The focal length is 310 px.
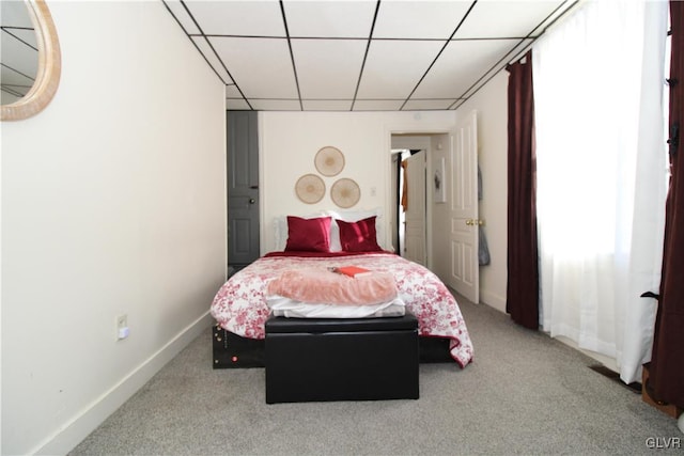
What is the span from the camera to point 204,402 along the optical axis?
61.4 inches

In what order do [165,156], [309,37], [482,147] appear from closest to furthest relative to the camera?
[165,156]
[309,37]
[482,147]

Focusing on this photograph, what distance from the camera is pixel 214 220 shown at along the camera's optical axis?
2.88 m

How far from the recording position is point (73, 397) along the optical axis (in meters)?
1.26

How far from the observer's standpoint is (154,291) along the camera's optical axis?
185 centimetres

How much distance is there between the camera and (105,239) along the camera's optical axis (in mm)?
1442

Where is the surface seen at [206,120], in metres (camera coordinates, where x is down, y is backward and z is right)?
(-0.95, -2.71, -1.19)

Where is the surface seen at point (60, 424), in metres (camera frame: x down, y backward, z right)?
(0.76, -1.19, -1.10)

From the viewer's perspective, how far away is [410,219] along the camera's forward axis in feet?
18.0

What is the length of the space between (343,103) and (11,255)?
11.0 feet

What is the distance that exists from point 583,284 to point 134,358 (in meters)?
2.73

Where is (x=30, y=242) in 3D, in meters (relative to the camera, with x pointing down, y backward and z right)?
(0.05, -1.08, -1.09)

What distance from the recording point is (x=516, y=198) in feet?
8.58

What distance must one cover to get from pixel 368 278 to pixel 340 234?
1.75m

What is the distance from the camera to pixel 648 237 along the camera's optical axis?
150cm

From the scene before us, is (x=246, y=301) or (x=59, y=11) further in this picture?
(x=246, y=301)

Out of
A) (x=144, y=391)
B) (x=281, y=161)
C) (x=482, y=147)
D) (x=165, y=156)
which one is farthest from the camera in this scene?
(x=281, y=161)

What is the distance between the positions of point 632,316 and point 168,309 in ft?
8.65

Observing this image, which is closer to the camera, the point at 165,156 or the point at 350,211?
the point at 165,156

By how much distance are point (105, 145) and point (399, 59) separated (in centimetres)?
233

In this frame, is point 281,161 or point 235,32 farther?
point 281,161

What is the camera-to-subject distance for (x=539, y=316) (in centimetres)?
246

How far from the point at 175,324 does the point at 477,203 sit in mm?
2966
